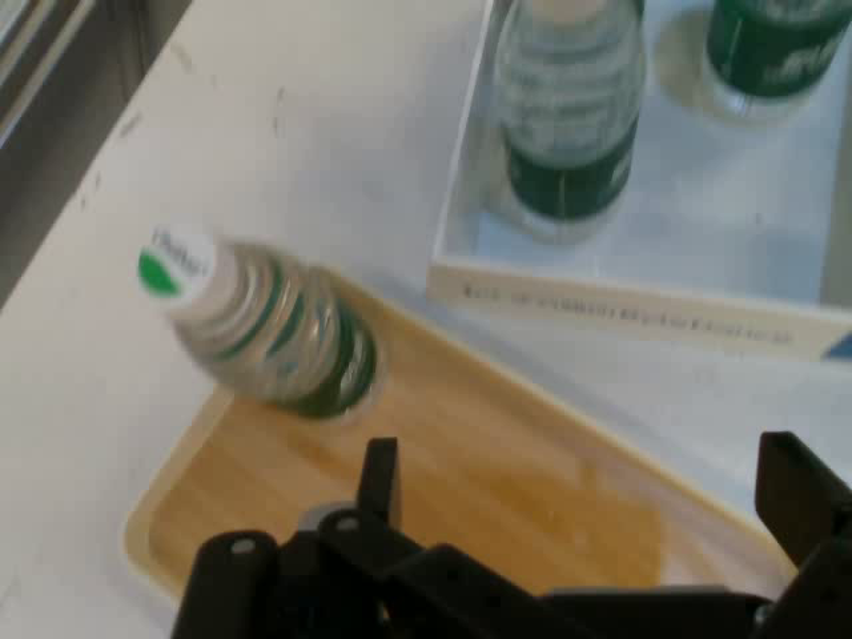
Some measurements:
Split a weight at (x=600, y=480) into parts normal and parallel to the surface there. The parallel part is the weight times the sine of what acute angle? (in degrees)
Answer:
~1°
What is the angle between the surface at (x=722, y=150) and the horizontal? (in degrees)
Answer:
~1°
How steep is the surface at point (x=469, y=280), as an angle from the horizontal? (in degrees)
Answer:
~88°
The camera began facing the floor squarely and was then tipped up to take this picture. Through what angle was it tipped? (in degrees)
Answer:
~19°
